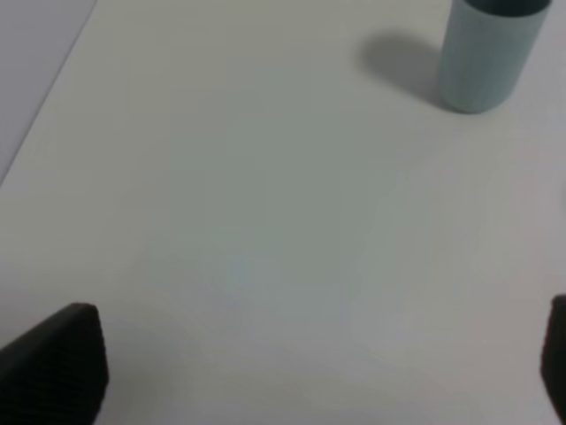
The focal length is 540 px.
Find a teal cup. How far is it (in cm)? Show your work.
Position in the image: (486, 53)
Edge pixels: (444, 41), (526, 61)
Apparent span = sqrt((526 - 444)^2 + (61 - 41)^2) = 84 px
Real span ≈ 5.8 cm
Distance = focal length * real span / apparent span = 540 * 5.8 / 84 = 37.3 cm
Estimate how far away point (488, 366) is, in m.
0.310
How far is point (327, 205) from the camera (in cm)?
38.6
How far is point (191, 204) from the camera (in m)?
0.394
